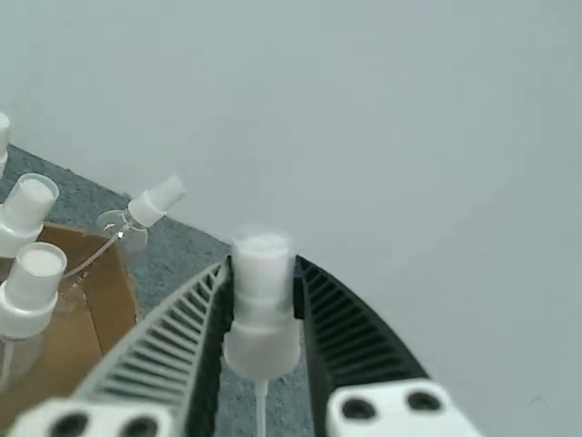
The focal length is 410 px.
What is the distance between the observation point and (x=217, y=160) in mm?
554

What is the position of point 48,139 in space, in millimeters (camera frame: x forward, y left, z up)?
(507, 297, 101)

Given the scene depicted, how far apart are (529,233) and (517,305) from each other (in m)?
0.125

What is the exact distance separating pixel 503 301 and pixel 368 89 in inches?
17.93

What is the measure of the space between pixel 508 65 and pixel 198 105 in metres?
0.397

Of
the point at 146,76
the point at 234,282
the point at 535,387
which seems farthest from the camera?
the point at 535,387

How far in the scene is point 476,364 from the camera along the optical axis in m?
0.721

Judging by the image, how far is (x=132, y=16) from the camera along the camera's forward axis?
1.431 ft

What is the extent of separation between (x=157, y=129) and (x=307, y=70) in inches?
7.92

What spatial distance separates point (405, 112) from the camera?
0.549 m

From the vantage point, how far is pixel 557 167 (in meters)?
0.654

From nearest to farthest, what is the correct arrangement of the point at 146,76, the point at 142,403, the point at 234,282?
the point at 142,403 → the point at 234,282 → the point at 146,76

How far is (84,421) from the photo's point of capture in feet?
0.231

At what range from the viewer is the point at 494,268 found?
2.439 feet

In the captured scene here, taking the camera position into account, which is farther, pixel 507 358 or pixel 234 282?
pixel 507 358

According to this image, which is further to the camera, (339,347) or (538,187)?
(538,187)

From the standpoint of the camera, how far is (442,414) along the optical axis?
2.83 inches

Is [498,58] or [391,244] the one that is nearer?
[498,58]

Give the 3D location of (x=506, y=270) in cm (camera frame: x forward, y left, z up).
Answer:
(74.1, -38.8, -8.8)

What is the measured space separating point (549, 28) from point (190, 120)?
0.458m

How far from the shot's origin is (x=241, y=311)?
13.0cm

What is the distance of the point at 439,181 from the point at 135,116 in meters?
0.456

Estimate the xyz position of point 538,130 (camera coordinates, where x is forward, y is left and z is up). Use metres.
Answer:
(0.608, -0.367, 0.135)
